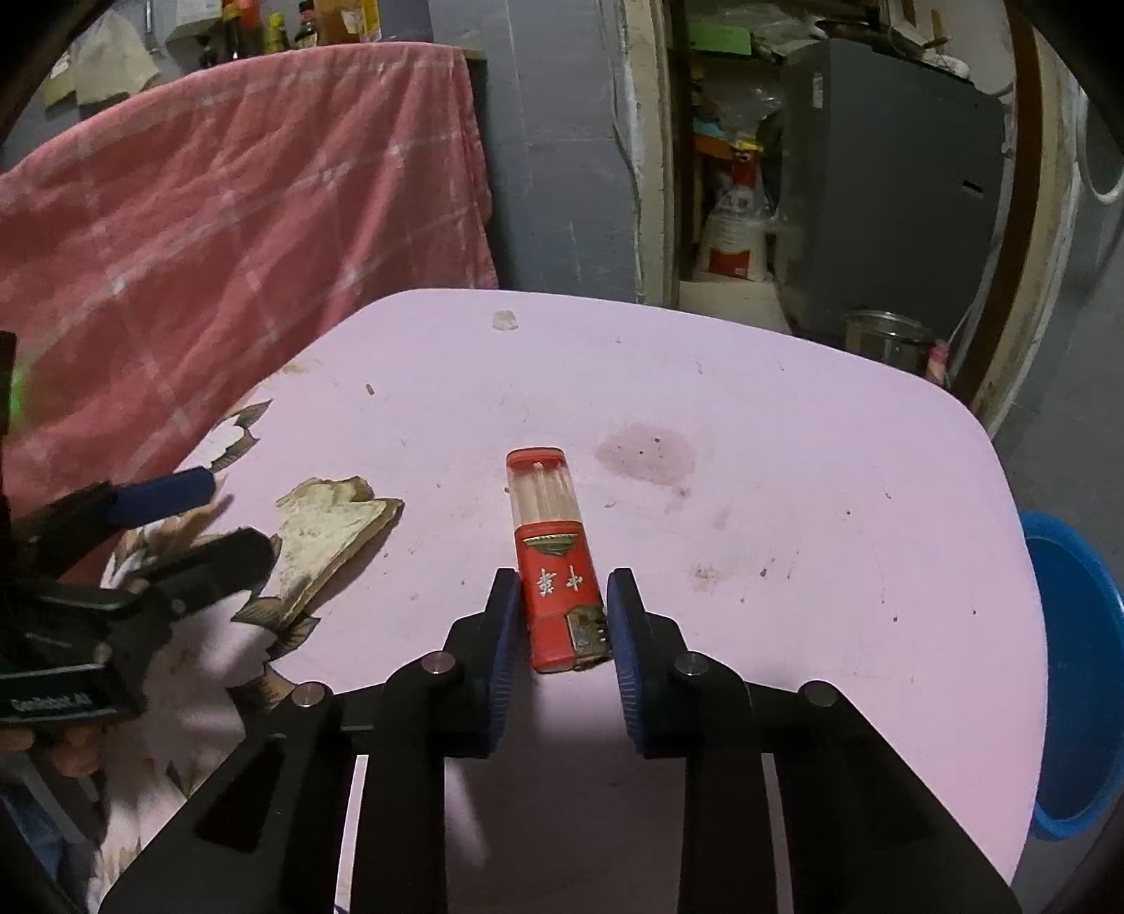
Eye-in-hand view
Operator: If an editor dragged the two together until they overlapped, respecting occlusion by depth, which of the small pale scrap located at 504,320 or the red lighter located at 554,562 would get covered?
A) the red lighter
B) the small pale scrap
Robot: B) the small pale scrap
Operator: If the robot must leave behind whichever item appears nearer the top of the photo, which of the red lighter located at 554,562 or the small pale scrap located at 504,320 does it take?
A) the red lighter
B) the small pale scrap
Robot: A) the red lighter
Operator: If the camera's far clipping plane were pulled steadily inward, which of the red lighter located at 554,562 or the small pale scrap located at 504,320 would get clipped first?
A) the red lighter
B) the small pale scrap
Robot: B) the small pale scrap
